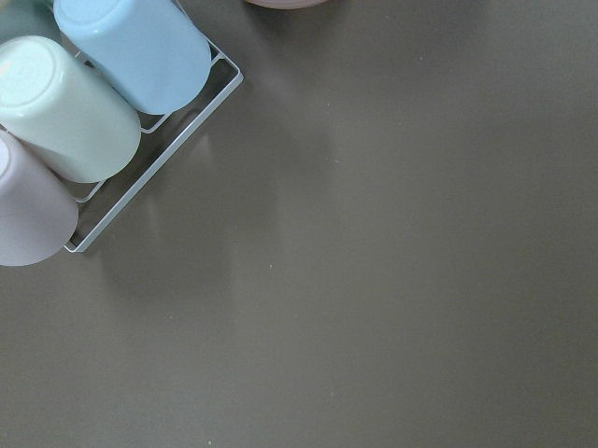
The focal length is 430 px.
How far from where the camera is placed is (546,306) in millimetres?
367

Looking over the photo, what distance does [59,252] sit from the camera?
411 millimetres

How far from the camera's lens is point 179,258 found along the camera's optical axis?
40.0 centimetres

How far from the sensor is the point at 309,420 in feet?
1.25

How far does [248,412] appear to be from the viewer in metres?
0.39

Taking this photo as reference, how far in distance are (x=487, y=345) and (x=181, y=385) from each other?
0.27m

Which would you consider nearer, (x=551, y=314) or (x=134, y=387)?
(x=551, y=314)

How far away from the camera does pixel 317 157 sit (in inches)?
15.46

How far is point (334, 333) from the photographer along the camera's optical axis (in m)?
0.38

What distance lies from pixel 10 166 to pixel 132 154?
0.266 feet

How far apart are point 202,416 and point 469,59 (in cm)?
39.8

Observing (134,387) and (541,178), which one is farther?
(134,387)

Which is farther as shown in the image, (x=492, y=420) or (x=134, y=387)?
(x=134, y=387)

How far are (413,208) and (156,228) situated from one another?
23.4cm

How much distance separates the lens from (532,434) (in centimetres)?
36.2

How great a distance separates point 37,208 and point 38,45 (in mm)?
103

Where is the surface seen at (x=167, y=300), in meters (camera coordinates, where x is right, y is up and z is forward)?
(-0.121, -0.067, 0.399)

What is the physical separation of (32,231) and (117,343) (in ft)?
0.49

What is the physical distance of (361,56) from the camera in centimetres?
39.4

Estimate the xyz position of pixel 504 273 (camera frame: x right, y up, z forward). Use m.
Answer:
(0.175, -0.040, 0.372)

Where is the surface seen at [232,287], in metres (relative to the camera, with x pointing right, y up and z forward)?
(-0.061, -0.056, 0.394)
